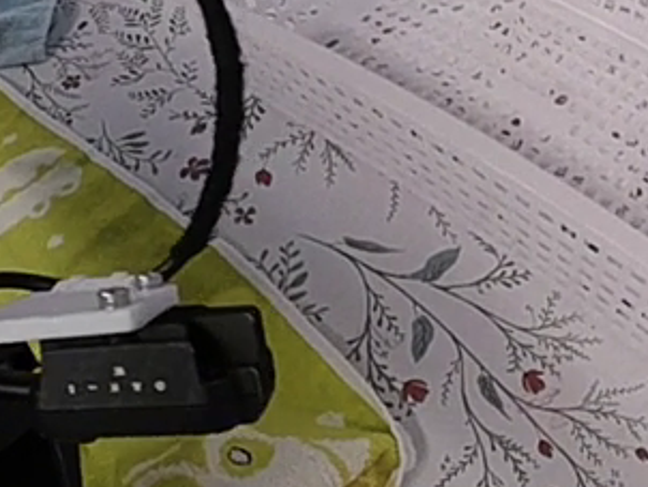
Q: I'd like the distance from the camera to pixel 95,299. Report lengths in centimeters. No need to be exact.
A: 15
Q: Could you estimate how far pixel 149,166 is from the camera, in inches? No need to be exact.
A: 16
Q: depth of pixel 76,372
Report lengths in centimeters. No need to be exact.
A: 15
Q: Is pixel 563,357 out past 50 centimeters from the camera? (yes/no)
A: no
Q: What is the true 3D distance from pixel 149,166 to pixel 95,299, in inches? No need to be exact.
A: 10
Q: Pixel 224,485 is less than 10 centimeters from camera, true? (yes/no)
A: no
